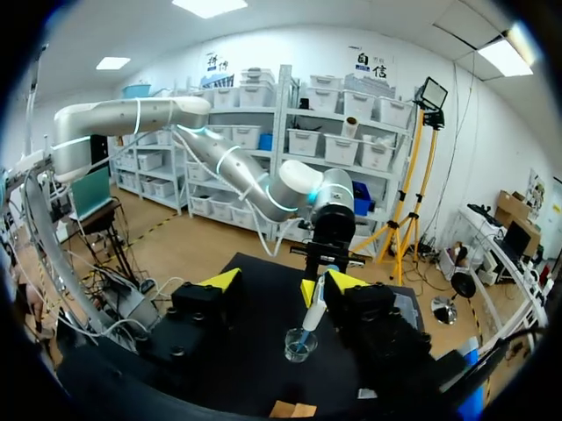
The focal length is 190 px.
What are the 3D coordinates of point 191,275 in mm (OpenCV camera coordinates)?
(-820, 627, 1408)

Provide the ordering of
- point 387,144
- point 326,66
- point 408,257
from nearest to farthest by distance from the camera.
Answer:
point 387,144 → point 326,66 → point 408,257

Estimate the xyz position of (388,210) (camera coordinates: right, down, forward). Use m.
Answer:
(1.084, 0.062, 1.720)

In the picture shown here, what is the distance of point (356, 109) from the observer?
134.1 centimetres

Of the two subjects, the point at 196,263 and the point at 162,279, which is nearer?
the point at 162,279

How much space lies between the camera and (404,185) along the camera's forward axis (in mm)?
1328

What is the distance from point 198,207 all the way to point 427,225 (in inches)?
116.81

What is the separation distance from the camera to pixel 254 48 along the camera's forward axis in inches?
67.56

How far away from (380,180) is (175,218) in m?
2.652

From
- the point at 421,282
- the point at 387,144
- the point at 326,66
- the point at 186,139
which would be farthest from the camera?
the point at 326,66

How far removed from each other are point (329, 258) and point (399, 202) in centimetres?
140.3

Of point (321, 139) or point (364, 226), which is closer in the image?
point (321, 139)

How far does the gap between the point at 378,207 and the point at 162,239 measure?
2408mm

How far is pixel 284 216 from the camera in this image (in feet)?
1.580

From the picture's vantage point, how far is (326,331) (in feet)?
1.289

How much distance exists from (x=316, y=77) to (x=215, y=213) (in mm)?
1833

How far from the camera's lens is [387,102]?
118.4 cm

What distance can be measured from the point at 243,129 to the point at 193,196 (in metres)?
1.134

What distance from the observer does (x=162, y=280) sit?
1276mm

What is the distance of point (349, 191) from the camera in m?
0.428

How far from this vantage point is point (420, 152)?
1.630m

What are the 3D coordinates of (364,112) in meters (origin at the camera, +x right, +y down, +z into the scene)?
(0.681, -0.785, 1.331)

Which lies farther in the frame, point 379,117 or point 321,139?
point 321,139
